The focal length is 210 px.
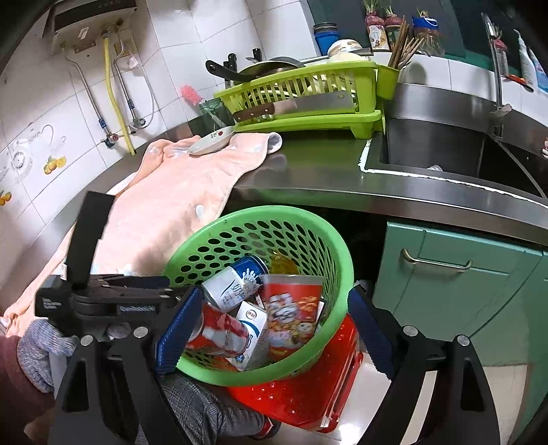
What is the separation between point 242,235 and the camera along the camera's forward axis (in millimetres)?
372

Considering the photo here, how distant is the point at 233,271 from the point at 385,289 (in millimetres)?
291

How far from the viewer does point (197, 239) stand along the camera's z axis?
0.34 meters

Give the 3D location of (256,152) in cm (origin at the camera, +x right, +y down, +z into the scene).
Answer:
(-3.8, -17.6, 43.7)

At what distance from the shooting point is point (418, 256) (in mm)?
276

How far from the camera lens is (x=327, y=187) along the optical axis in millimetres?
297

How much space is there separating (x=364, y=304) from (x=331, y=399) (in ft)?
1.15

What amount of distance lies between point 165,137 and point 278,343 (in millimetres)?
908

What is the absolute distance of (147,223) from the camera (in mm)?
353

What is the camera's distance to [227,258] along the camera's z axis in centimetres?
38.6

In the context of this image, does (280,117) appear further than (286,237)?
Yes

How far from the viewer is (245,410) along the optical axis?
12.10 inches

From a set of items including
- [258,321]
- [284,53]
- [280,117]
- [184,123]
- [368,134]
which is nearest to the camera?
[258,321]

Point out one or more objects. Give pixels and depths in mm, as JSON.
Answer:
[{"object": "steel desk", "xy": [308, 178], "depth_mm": 330}]

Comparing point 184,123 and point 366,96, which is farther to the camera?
point 184,123

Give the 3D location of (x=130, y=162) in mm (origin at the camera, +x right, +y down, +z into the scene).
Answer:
(-557, -274, 653)

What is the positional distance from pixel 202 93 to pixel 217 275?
78.9 centimetres

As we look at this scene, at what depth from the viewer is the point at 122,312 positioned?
119 mm
